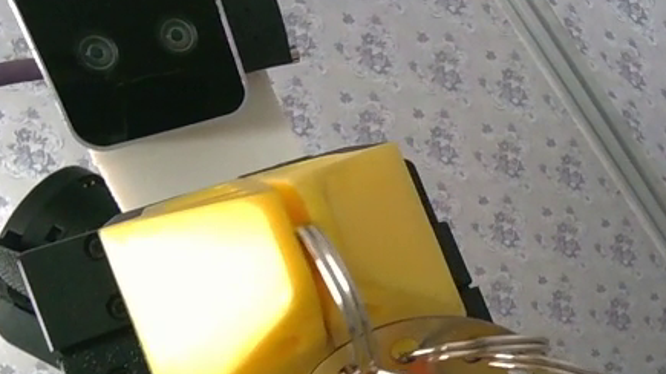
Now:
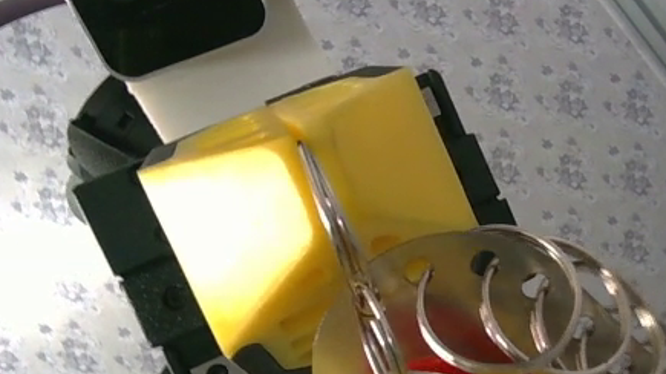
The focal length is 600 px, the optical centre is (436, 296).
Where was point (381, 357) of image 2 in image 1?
moved
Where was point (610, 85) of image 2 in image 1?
[546, 148]
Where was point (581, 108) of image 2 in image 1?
[517, 168]
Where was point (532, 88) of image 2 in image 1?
[471, 144]
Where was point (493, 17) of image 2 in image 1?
[438, 72]
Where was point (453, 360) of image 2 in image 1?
moved
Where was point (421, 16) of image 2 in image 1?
[366, 62]
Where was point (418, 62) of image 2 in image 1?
[360, 107]
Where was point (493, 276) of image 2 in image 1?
moved
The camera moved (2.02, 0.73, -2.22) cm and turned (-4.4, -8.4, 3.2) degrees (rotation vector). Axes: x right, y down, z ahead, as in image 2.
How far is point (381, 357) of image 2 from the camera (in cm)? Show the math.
Same point in image 1: it moved, so can't triangulate
Depth by eye ≈ 8.5 cm
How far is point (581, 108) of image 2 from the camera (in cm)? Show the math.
Same point in image 1: (517, 168)
Lens distortion: small
Corrected for the turn = (517, 168) rotated by (4.4, 8.4, -3.2) degrees = (603, 107)
Shift in x = 603 - 581 = 22 px
Pixels from centre = 603 - 436 = 167 px
Depth = (focal length * move right - pixels from centre * move ahead) / shift = (600 * 2.02 - 167 * (-2.22)) / 22 = (1212 - (-370.74)) / 22 = 1582.74 / 22 = 71.9 cm
